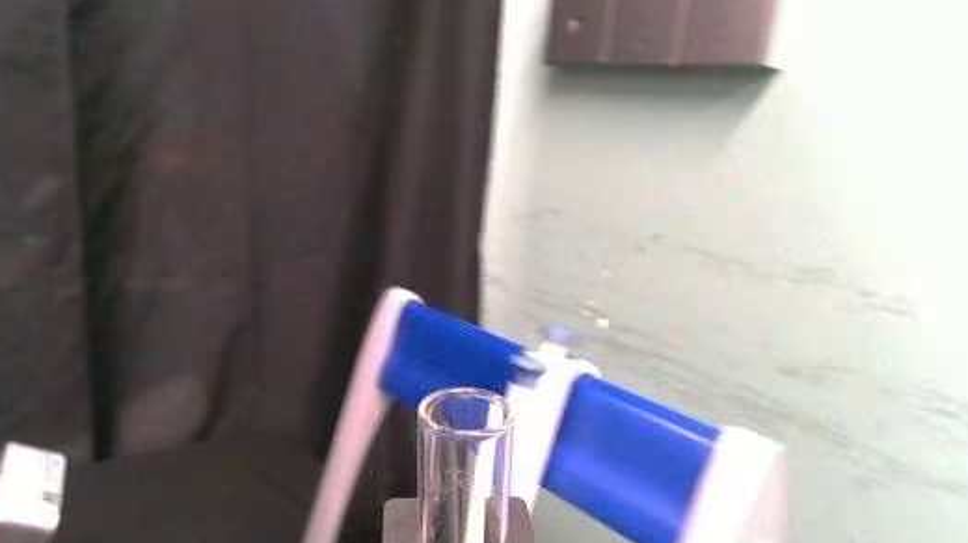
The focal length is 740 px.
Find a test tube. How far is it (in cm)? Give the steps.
Position in the image: (464, 463)
Edge pixels: (419, 529), (505, 529)
Apparent size = 505 - 419 = 86 px
Real size ≈ 1.6 cm
Distance from the camera = focal length * real size / apparent size = 740 * 1.6 / 86 = 13.8 cm
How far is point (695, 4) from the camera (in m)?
0.708
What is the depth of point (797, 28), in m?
0.659
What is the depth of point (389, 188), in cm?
89.3
